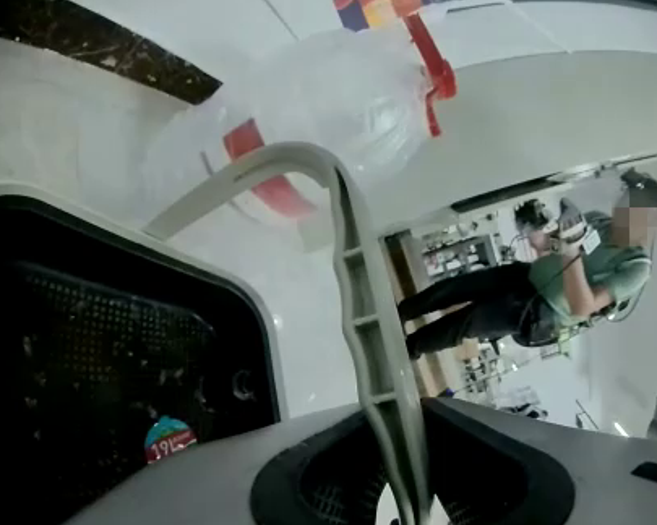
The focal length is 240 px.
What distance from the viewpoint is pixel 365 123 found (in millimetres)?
294

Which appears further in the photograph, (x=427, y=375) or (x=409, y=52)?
(x=427, y=375)

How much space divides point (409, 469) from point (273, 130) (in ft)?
1.170

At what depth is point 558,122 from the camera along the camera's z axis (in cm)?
50.8

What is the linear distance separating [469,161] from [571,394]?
4808mm

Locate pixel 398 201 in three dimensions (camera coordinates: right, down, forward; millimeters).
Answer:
(210, -193, 734)

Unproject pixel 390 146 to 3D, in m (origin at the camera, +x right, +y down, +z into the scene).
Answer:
(0.083, -0.171, 0.334)

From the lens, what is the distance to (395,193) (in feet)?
2.409

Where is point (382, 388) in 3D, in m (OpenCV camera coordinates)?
(0.019, 0.048, 0.085)

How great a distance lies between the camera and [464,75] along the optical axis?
1.999 feet

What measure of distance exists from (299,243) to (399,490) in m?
0.814

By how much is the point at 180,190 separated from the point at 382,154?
32.3cm

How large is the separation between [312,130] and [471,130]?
23.83 inches

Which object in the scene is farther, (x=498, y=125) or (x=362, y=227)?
(x=498, y=125)

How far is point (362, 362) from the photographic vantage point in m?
0.089

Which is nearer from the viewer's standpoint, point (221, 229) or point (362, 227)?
point (362, 227)

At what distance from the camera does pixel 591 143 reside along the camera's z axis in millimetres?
468

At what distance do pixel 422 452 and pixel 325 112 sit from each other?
338 millimetres

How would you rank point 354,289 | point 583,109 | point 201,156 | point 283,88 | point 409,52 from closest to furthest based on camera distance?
point 354,289 < point 409,52 < point 283,88 < point 201,156 < point 583,109

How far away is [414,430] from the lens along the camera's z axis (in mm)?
75

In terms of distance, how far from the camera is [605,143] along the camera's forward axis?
444 millimetres

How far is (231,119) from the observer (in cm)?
32.9

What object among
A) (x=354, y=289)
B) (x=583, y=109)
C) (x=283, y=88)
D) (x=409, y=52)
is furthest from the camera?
(x=583, y=109)
